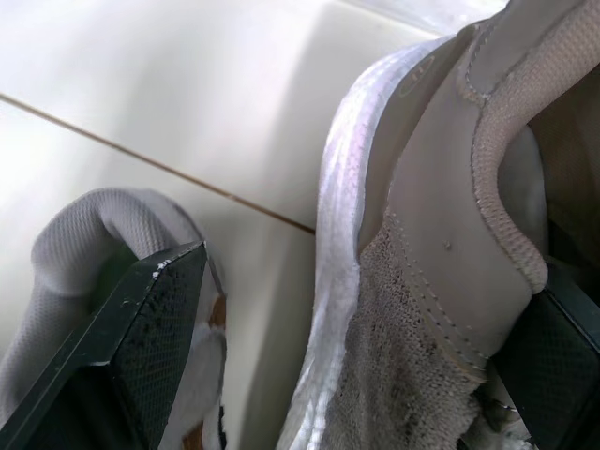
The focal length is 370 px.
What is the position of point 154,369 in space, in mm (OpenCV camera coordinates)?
(-29, 27, 70)

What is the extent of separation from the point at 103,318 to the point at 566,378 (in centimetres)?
8.1

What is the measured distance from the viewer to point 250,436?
0.134 meters

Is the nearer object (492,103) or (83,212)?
(492,103)

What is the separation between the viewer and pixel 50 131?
0.156 m

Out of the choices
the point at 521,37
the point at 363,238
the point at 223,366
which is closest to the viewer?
the point at 521,37

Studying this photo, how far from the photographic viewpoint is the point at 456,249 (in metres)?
0.066

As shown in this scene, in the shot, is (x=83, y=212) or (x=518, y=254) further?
(x=83, y=212)

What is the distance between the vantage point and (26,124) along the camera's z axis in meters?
0.154

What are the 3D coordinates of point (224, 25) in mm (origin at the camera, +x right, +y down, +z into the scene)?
(-38, -95, 174)

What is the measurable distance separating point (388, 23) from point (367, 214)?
0.130 m

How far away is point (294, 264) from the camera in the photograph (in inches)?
5.97

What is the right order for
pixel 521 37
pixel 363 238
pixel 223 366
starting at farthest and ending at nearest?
pixel 223 366 → pixel 363 238 → pixel 521 37

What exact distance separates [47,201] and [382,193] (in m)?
0.137

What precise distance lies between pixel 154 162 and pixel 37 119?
5.4 cm

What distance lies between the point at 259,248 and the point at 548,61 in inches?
4.45

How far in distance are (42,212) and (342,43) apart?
0.496 ft

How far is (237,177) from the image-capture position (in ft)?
0.514

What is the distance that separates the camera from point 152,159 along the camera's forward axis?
0.509 ft

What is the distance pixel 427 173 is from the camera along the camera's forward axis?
0.072 metres

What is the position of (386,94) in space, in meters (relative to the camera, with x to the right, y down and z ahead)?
(0.026, -0.042, 0.116)

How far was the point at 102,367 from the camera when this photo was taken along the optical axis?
0.186 feet

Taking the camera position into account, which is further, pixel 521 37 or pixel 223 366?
pixel 223 366
